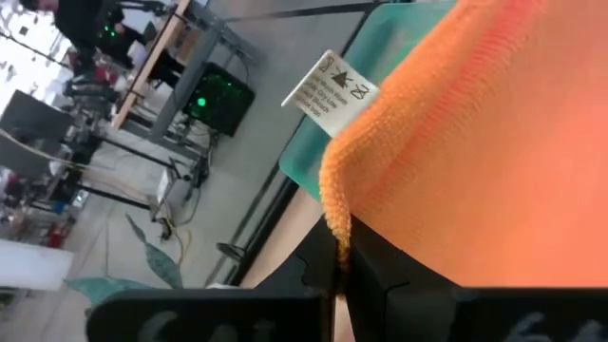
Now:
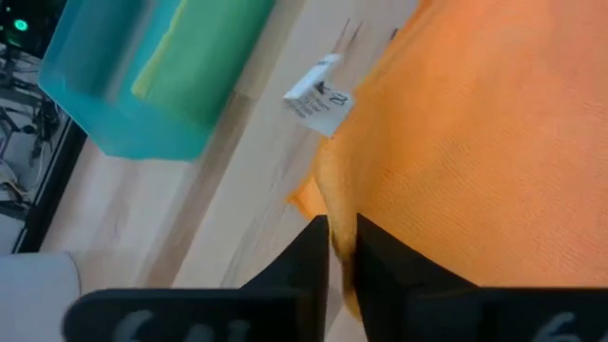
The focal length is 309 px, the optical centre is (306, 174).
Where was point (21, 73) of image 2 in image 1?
[192, 135]
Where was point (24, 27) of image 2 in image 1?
[203, 103]
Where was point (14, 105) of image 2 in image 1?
[182, 159]
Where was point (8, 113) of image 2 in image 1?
[175, 164]
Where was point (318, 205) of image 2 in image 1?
hidden
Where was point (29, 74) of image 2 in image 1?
[198, 136]
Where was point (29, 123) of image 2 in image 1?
[188, 173]
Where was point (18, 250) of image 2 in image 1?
[229, 282]
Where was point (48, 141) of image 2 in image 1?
[198, 188]
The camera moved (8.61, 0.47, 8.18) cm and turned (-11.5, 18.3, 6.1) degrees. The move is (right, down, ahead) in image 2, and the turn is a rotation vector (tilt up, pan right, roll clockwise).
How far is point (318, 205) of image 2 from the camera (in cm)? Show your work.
Match in image 1: hidden, so can't triangulate
Estimated depth ≈ 19.8 cm
